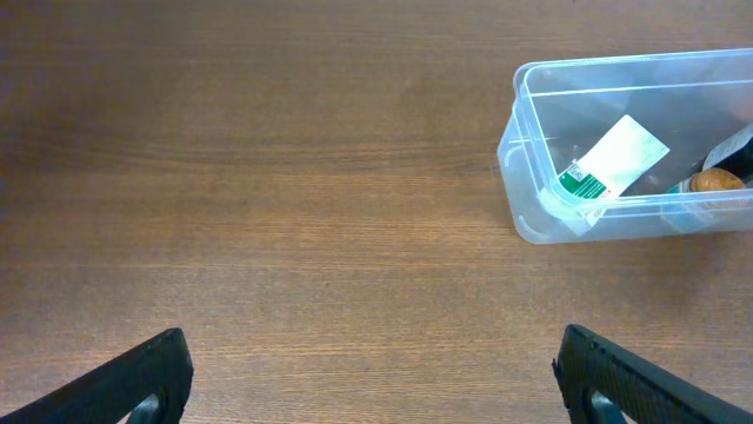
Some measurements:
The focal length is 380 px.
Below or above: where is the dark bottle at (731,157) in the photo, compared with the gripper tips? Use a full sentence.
In the photo, the dark bottle at (731,157) is above the gripper tips.

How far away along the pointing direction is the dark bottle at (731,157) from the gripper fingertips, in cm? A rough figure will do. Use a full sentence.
Only counting the approach direction, the dark bottle at (731,157) is forward of the fingertip plane by 26 cm.

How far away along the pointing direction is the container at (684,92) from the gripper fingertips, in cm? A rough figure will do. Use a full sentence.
Only counting the approach direction, the container at (684,92) is forward of the fingertip plane by 29 cm.

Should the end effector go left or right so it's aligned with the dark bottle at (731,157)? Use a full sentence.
The dark bottle at (731,157) lies to the gripper's right.

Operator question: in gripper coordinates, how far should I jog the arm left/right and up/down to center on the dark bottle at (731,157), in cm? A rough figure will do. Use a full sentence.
To line the gripper up with the dark bottle at (731,157) in its own frame, it should move 32 cm to the right and 3 cm down.

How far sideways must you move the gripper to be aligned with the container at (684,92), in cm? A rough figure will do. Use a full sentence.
I need to move sideways to line up with the container at (684,92), and the move is 29 cm to the right.

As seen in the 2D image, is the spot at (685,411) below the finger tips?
Yes.

